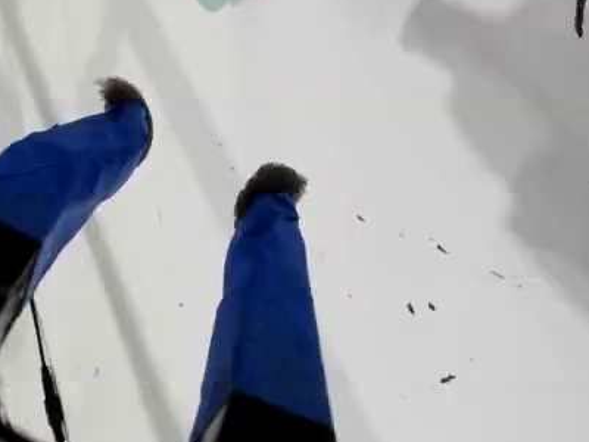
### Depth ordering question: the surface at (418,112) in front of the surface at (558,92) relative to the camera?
no

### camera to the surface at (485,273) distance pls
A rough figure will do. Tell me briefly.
Looks like 0.20 meters.

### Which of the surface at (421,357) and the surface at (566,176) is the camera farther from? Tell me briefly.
The surface at (421,357), by depth.

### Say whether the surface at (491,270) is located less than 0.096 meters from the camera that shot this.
no

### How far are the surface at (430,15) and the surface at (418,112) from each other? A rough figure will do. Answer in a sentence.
My estimate is 0.03 meters.

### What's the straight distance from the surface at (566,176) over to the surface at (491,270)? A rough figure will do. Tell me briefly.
About 0.03 meters apart.

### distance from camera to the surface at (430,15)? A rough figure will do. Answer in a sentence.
It's 0.20 meters away.

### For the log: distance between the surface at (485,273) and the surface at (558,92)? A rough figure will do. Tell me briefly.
Around 0.05 meters.

